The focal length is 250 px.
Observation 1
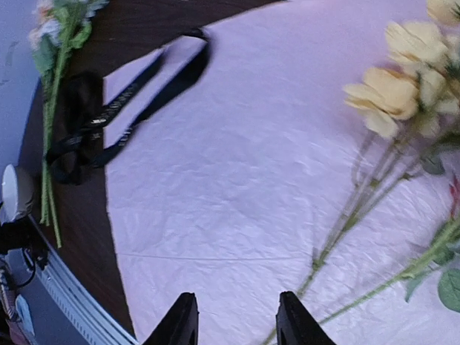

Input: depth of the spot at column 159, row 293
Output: 11.2 in.
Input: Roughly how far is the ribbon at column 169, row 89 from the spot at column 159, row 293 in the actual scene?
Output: 9.8 in.
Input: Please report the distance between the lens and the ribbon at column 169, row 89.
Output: 10.7 in.
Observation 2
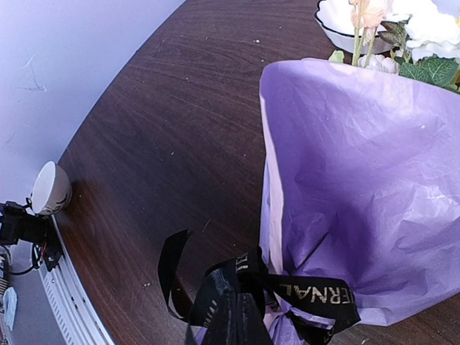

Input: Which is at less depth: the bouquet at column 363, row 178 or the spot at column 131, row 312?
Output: The bouquet at column 363, row 178.
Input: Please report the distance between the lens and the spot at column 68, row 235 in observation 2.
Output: 17.0 in.
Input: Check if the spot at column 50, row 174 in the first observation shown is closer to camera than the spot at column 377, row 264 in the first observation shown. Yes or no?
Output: No.
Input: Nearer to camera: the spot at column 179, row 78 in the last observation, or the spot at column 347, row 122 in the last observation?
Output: The spot at column 347, row 122 in the last observation.
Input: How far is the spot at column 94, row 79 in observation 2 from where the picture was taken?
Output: 22.2 in.
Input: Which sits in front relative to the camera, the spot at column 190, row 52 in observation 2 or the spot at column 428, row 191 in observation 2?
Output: The spot at column 428, row 191 in observation 2.
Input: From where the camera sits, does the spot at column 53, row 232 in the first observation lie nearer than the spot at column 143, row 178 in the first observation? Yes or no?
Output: No.
